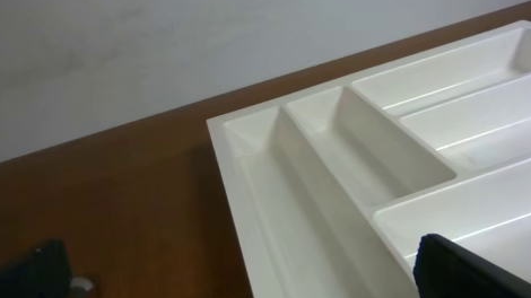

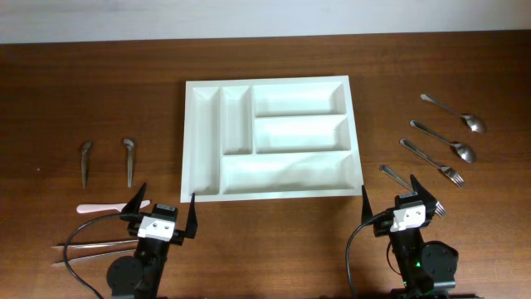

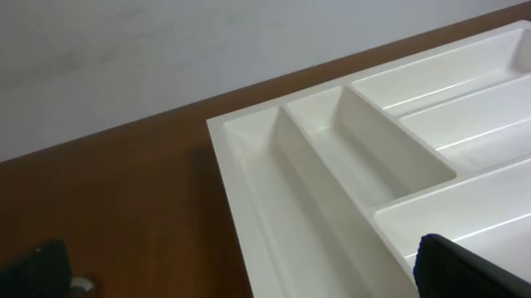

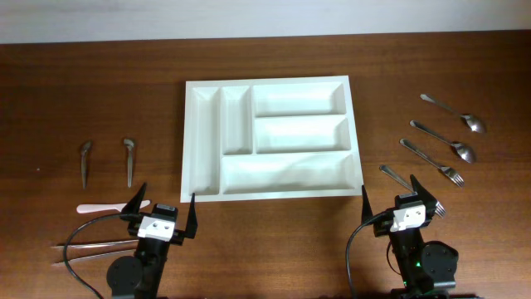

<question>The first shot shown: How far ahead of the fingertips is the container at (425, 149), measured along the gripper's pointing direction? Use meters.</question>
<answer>0.199 meters</answer>
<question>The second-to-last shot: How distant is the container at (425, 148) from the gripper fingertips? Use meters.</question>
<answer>0.264 meters</answer>
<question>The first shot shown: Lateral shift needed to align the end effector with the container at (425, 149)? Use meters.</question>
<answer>0.153 meters to the right</answer>
